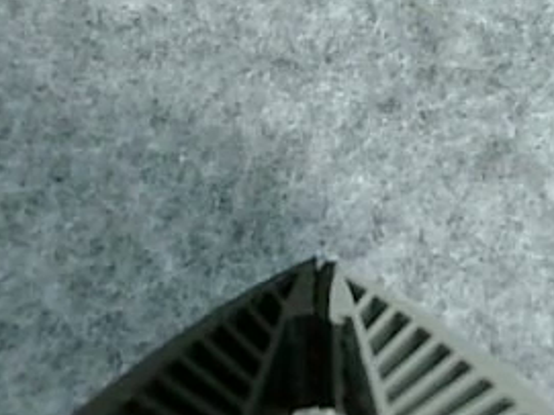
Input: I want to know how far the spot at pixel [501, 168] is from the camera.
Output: Its depth is about 13.1 centimetres.
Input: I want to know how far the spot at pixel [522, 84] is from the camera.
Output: Its depth is about 13.1 centimetres.
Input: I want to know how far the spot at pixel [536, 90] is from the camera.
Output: Its depth is about 13.1 centimetres.
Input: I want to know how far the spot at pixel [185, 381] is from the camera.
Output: Its depth is about 10.6 centimetres.
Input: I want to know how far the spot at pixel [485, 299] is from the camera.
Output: Its depth is about 13.2 centimetres.
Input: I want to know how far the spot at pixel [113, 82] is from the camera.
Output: Its depth is about 13.8 centimetres.
